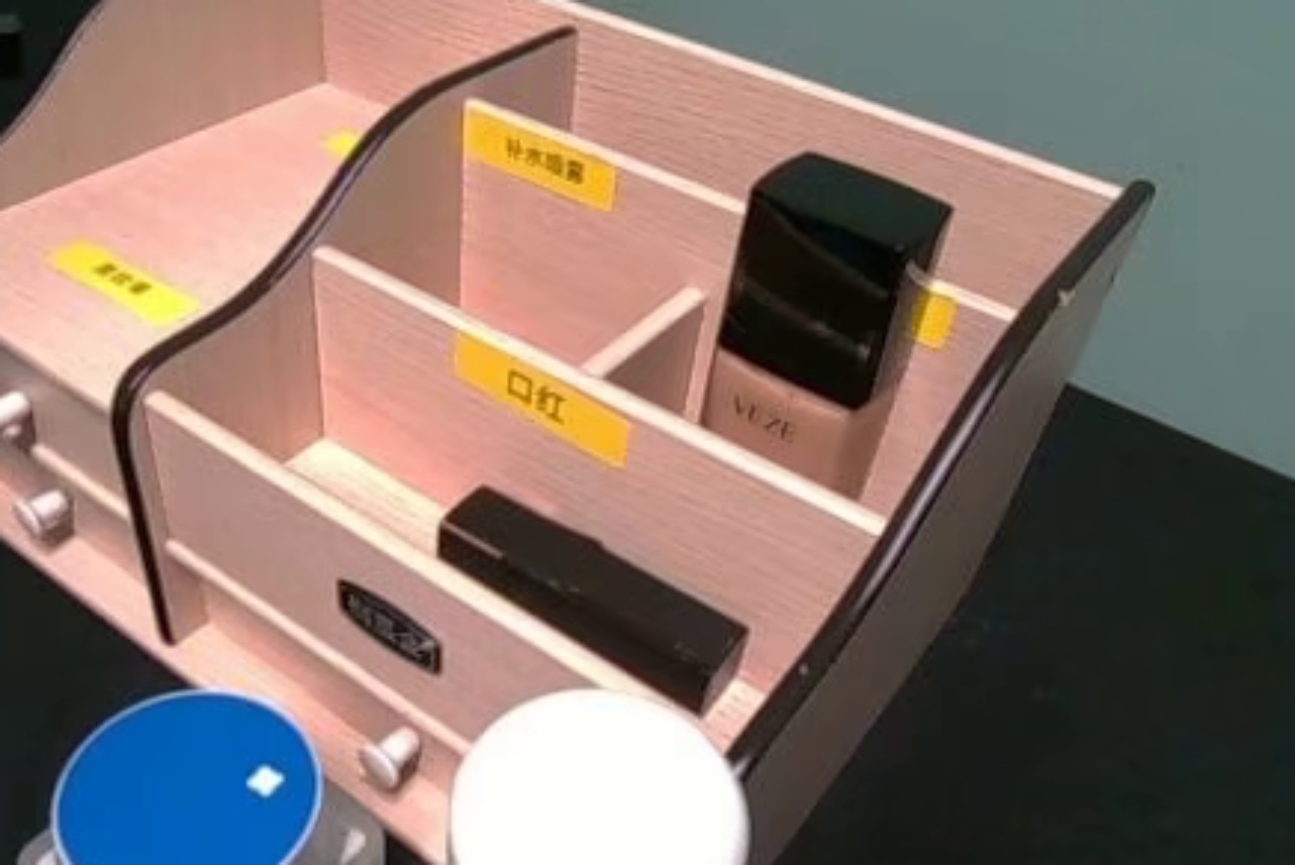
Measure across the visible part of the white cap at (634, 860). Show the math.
Actual size ~ 3.5 cm
Edges: (449, 860), (744, 860)
Size in pixels = 744 - 449 = 295 px
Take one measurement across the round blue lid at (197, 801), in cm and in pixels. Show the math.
Actual size ~ 5.3 cm
Edges: (54, 801), (319, 801)
Size in pixels = 319 - 54 = 265 px
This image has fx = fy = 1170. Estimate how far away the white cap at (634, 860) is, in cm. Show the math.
Distance = focal length * actual size / size in pixels = 1170 * 3.5 / 295 = 13.9 cm
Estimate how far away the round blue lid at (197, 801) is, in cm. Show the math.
Distance = focal length * actual size / size in pixels = 1170 * 5.3 / 265 = 23.4 cm
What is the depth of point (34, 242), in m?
0.330
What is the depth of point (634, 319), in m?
0.319
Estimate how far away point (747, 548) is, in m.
0.254
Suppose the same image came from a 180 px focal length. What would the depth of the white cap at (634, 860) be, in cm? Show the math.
Distance = focal length * actual size / size in pixels = 180 * 3.5 / 295 = 2.1 cm
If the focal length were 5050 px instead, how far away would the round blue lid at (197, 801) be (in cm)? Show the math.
Distance = focal length * actual size / size in pixels = 5050 * 5.3 / 265 = 101.0 cm
